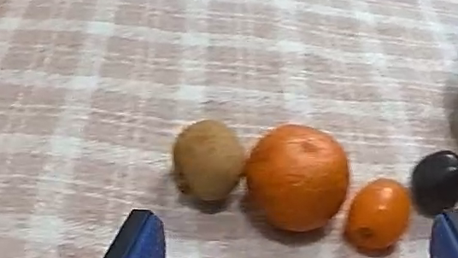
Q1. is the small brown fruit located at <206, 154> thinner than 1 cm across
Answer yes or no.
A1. No

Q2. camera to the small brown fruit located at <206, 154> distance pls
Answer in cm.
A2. 18.6

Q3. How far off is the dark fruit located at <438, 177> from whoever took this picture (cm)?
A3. 20.8

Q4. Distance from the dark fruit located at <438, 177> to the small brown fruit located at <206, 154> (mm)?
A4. 94

